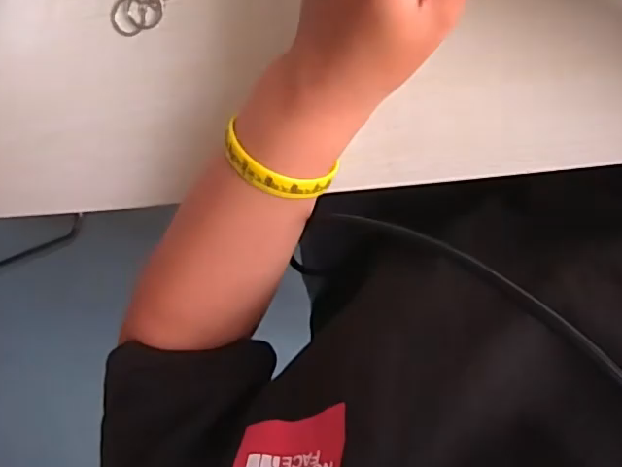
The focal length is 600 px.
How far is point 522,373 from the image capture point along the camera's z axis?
0.237 m

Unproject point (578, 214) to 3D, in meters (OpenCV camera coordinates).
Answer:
(0.156, -0.009, 0.326)

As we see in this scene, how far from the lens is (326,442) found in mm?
253

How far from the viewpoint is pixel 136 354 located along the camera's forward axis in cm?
35.1

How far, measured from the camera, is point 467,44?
29.4 centimetres

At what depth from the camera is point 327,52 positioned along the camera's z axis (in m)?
0.252

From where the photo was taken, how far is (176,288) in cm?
33.5

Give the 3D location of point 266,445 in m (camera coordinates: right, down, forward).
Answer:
(-0.023, 0.097, 0.263)

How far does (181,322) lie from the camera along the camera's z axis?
33.8cm

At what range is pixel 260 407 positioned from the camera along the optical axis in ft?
0.931

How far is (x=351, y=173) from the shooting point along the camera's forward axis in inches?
13.54
